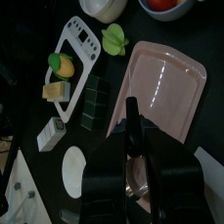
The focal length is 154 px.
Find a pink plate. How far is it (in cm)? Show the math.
Position in the image: (168, 83)
Opposite edges: (122, 86), (194, 109)
Size in the image = sqrt((194 - 122)^2 + (109 - 86)^2) = 76 px
Actual size: about 15.3 cm
Distance = focal length * actual size / size in the image = 154 * 15.3 / 76 = 31.0 cm
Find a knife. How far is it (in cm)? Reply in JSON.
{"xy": [130, 118], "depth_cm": 12.8}
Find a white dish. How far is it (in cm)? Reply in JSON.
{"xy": [73, 169], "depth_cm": 42.1}
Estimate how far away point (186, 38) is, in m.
0.279
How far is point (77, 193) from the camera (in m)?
0.407
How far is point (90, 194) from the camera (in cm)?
7.1
